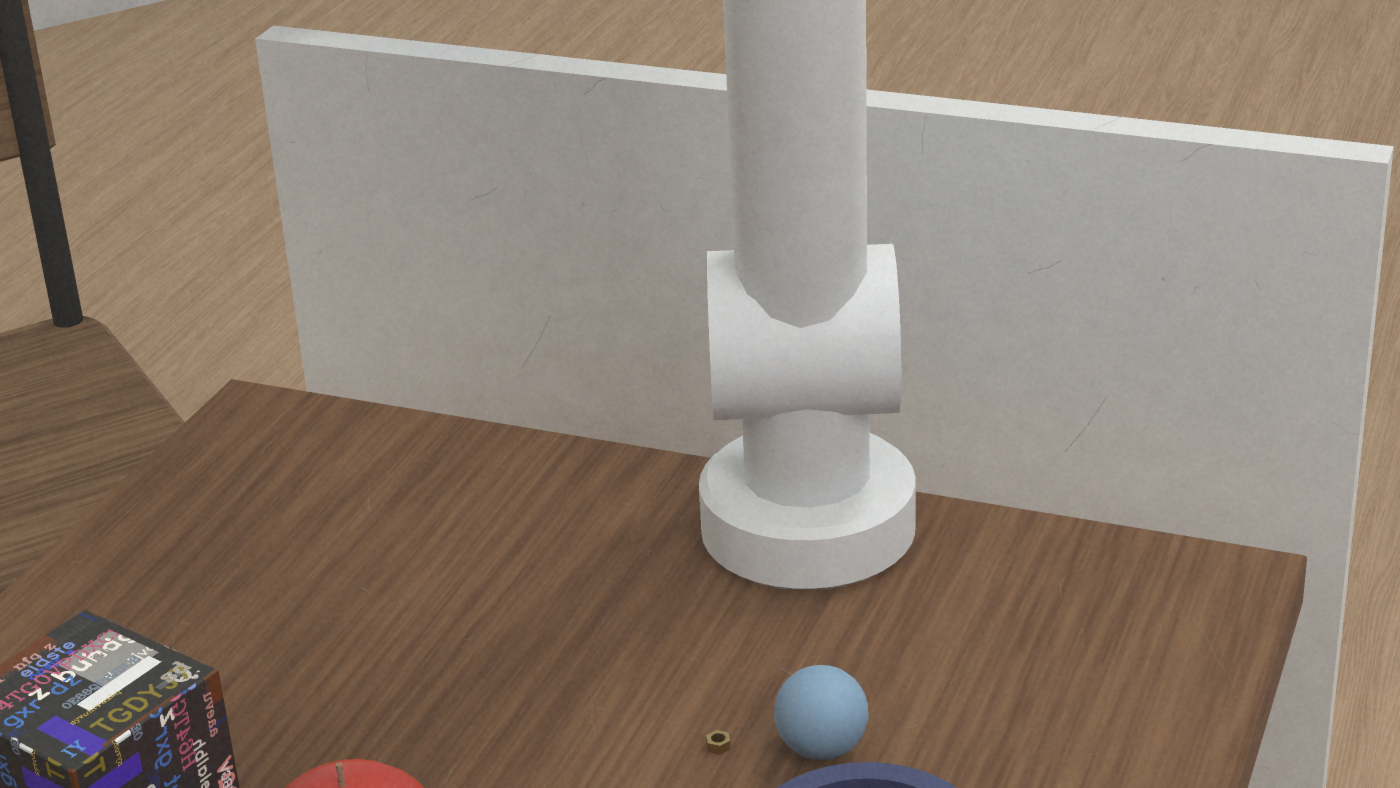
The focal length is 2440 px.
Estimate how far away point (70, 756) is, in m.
0.88
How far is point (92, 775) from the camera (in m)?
0.88
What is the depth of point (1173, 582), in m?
1.14
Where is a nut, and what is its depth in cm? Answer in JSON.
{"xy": [718, 742], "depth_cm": 104.0}
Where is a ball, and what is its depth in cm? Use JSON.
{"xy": [821, 712], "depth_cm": 101.1}
